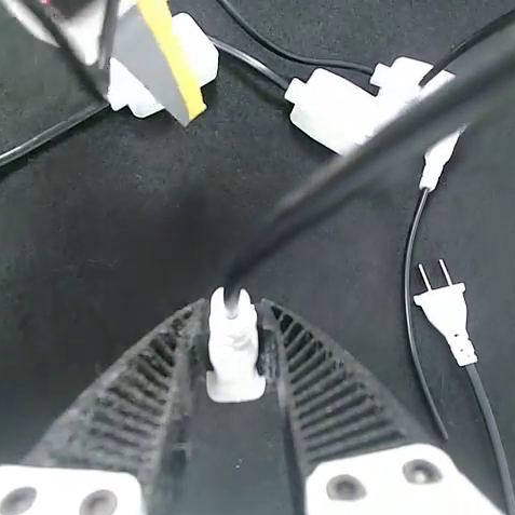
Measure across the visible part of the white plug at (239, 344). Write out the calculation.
Physical size ~ 1.3 cm
Opposite edges: (208, 344), (258, 344)
Size in pixels = 258 - 208 = 50 px
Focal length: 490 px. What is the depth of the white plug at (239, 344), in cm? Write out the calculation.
Depth = focal length * physical size / size in pixels = 490 * 1.3 / 50 = 12.7 cm
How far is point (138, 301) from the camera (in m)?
0.22
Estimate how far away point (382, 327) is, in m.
0.24
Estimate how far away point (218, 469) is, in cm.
20.8
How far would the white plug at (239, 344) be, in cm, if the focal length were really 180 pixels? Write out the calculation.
Depth = focal length * physical size / size in pixels = 180 * 1.3 / 50 = 4.7 cm
